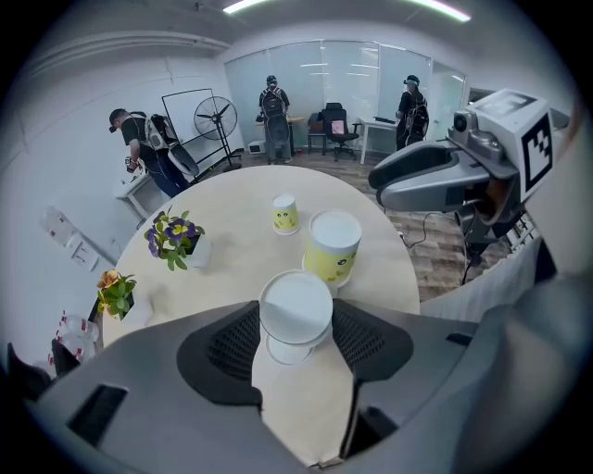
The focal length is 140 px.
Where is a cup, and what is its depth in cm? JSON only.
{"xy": [287, 222], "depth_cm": 31.8}
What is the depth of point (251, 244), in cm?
33.7
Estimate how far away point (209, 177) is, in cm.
244.9
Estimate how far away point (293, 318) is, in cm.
8.4
